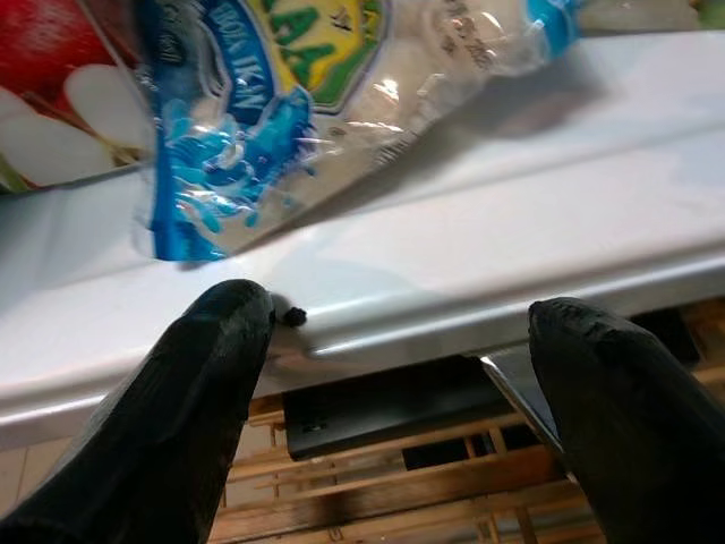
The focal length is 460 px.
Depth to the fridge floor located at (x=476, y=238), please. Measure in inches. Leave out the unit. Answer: 4.6
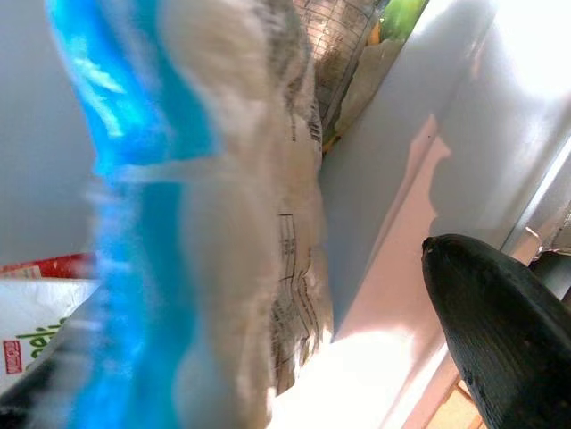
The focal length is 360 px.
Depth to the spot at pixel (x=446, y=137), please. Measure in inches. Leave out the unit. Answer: 4.3
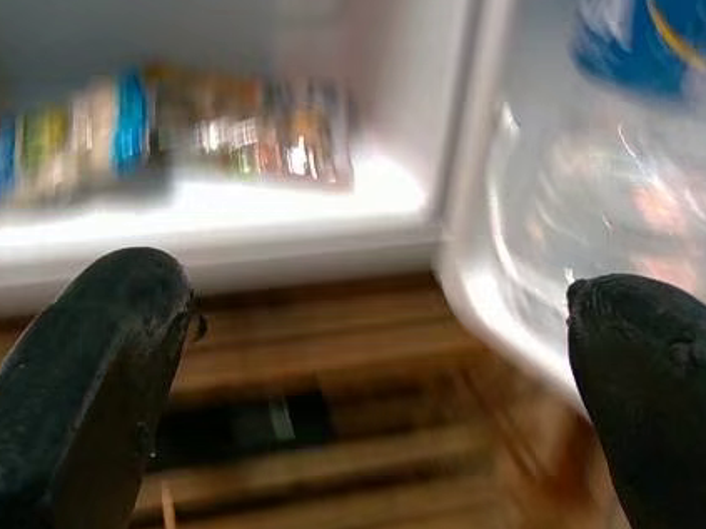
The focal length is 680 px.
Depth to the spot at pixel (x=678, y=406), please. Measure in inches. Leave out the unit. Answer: 3.0
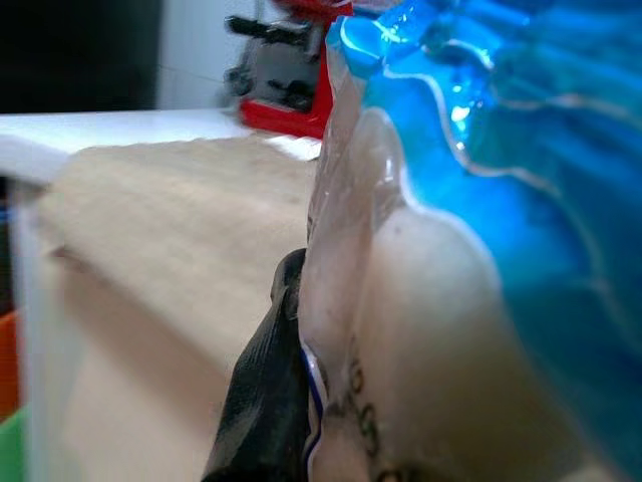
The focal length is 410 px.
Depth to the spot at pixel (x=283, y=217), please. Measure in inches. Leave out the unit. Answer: 10.6
